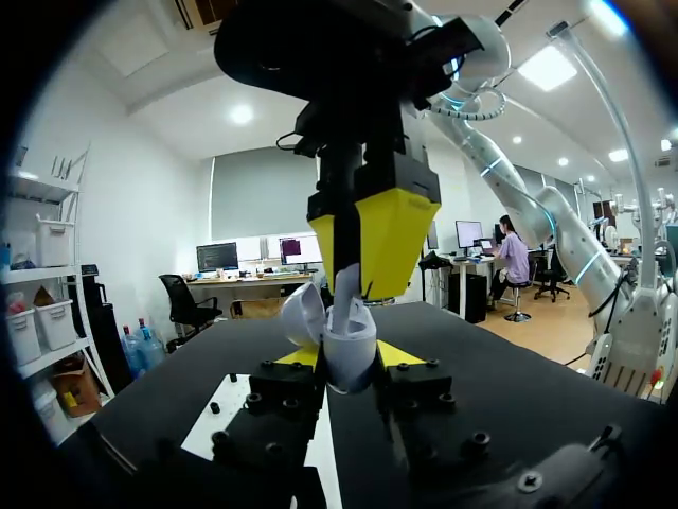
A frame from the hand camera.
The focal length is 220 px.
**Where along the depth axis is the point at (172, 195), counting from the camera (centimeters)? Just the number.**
208

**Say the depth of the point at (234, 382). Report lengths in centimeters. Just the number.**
26

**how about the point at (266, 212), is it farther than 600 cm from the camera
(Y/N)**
N.

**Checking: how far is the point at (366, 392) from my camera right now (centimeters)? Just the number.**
25

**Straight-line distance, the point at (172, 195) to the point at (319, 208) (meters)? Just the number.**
3.07

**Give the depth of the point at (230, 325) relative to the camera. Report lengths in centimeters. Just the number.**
57

